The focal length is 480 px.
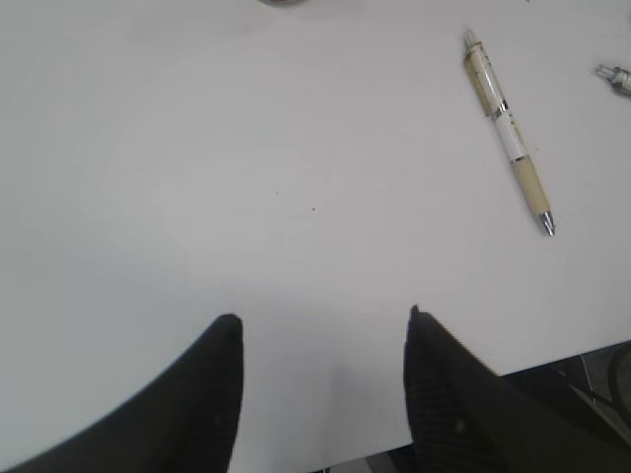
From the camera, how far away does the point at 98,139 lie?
0.311 m

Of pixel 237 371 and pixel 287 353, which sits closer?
pixel 237 371

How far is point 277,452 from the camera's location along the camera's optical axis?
29.8 cm

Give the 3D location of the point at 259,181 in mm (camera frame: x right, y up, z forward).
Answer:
(-37, 25, 315)

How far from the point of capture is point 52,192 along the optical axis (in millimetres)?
305

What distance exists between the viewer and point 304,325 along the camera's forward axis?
0.307 metres

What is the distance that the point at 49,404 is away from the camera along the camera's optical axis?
0.955ft

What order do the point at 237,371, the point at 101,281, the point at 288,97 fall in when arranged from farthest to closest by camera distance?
1. the point at 288,97
2. the point at 101,281
3. the point at 237,371

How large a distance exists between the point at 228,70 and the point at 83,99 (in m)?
0.094

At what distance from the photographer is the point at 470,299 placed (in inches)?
12.47

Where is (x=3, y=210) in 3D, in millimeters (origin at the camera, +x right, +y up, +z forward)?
(-192, 6, 302)

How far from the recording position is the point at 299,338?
1.004 ft

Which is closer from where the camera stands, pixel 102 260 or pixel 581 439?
pixel 581 439

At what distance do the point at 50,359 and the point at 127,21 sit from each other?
0.718ft

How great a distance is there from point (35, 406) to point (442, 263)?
264 mm

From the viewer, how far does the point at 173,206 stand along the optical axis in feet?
1.015

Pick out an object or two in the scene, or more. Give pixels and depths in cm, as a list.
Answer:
- cream pen (506, 128): 32.4 cm

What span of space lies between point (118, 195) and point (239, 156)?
79 mm
